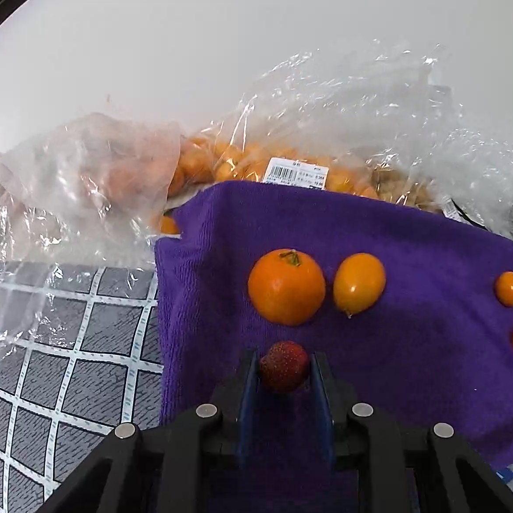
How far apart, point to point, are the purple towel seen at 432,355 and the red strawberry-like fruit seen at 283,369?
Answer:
~4.3 inches
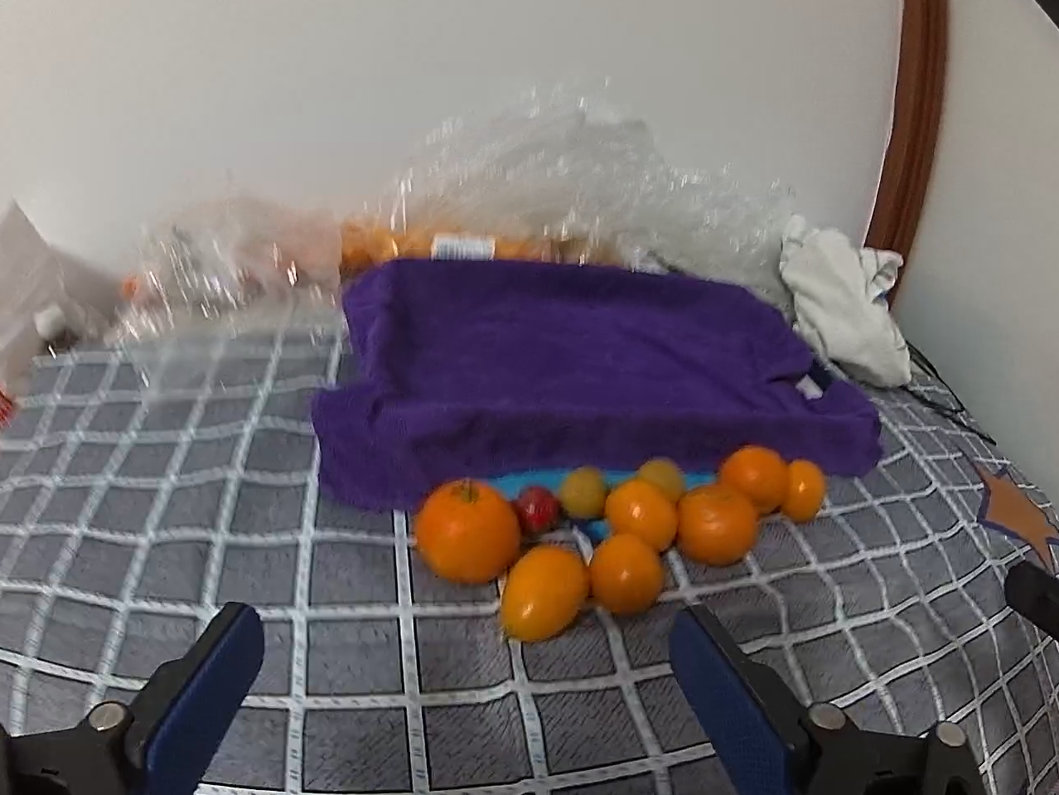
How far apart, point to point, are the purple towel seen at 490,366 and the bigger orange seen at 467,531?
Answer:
~6.2 inches
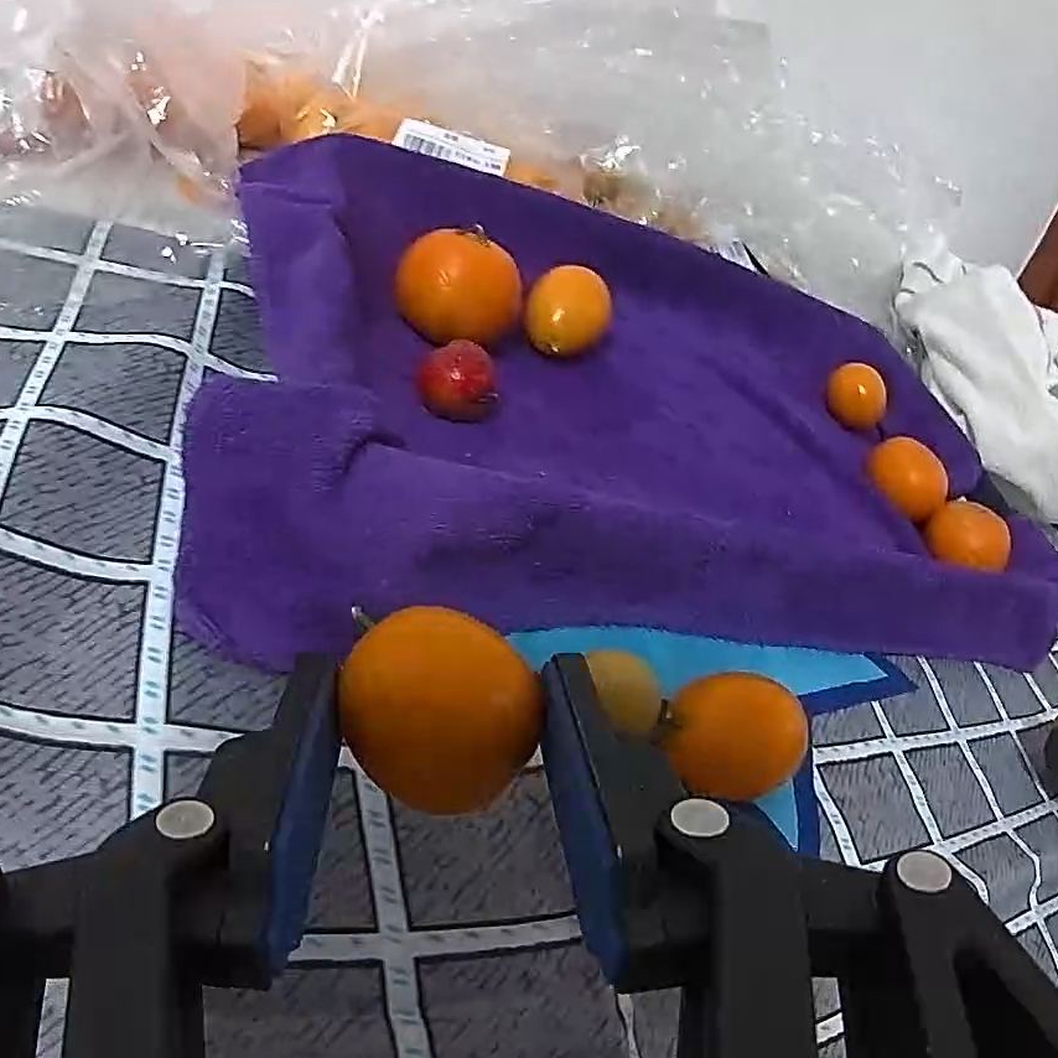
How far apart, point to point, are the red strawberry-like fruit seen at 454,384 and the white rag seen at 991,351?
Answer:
~15.6 inches
